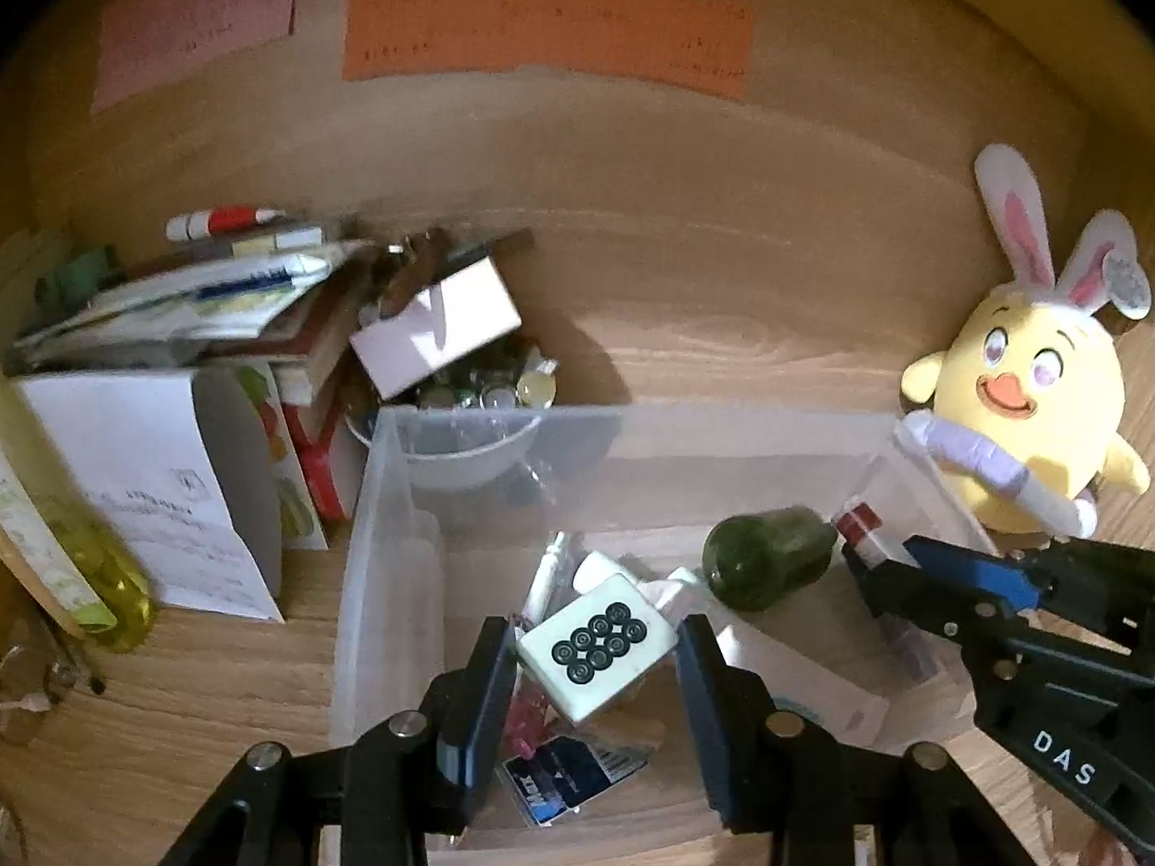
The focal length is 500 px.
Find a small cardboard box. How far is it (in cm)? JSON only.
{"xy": [437, 323], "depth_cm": 19.6}
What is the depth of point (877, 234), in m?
0.25
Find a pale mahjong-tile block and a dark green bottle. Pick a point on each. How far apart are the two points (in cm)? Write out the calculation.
Pale mahjong-tile block: pixel (595, 650), depth ≈ 11.3 cm
Dark green bottle: pixel (769, 553), depth ≈ 18.7 cm
Difference across the image ≈ 7.0 cm
Depth difference = 18.7 - 11.3 = 7.4 cm
Total distance = √(difference across the image² + depth difference²) = √(7.0² + 7.4²) = 10.2 cm
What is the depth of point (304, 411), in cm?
18.0
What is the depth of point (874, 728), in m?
0.16
